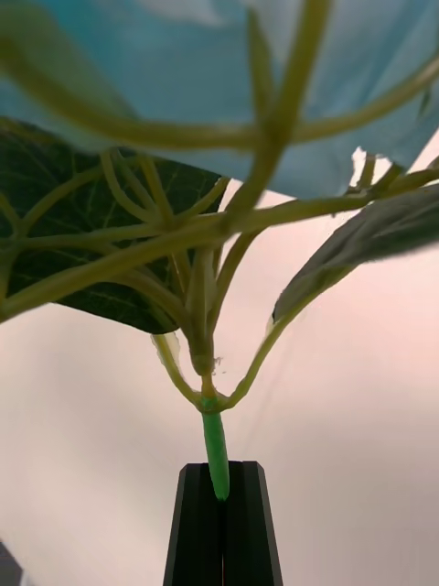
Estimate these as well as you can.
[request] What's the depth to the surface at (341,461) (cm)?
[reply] 27.3 centimeters.
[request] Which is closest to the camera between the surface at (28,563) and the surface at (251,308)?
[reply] The surface at (251,308).
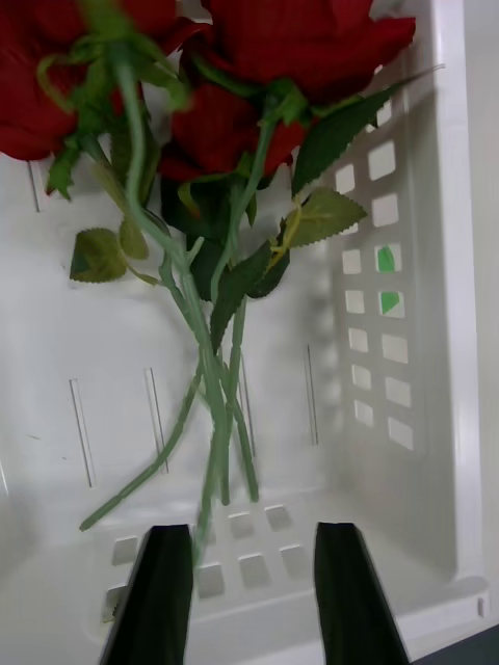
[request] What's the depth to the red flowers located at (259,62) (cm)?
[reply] 15.8 centimeters.
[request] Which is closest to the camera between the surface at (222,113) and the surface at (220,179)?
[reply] The surface at (222,113).
